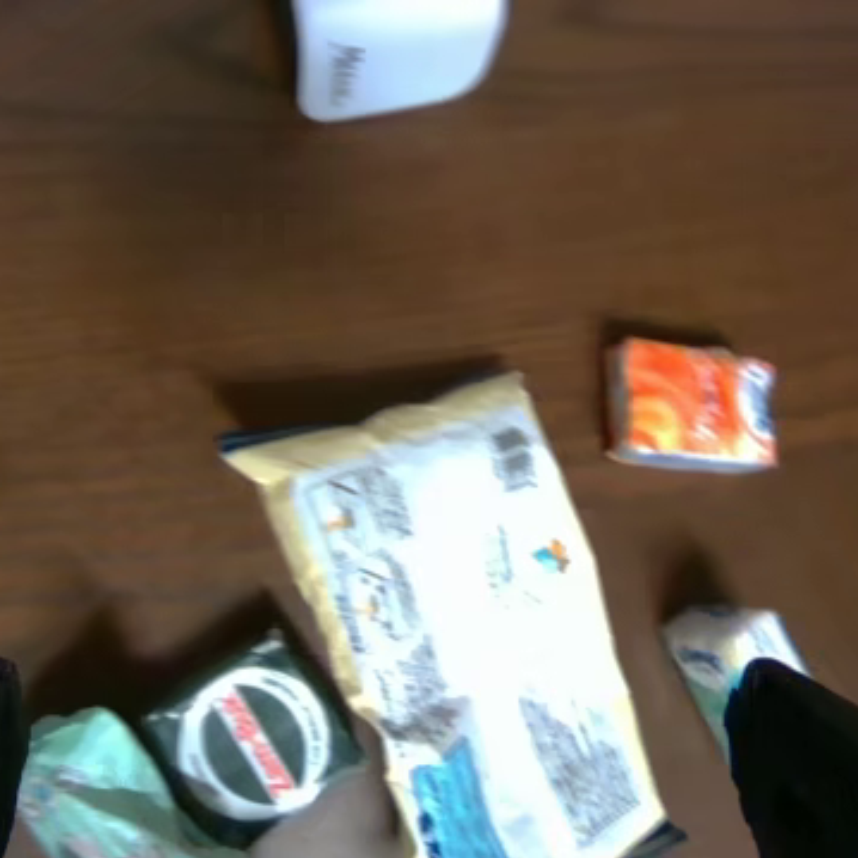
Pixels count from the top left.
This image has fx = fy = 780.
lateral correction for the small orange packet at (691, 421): right
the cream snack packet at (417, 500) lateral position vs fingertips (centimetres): 1.7 to the right
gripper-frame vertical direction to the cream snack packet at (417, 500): down
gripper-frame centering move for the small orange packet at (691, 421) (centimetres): 13.8 to the right, 7.1 down
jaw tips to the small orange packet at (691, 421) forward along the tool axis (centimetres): 23.2
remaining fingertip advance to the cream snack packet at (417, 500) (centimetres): 17.1
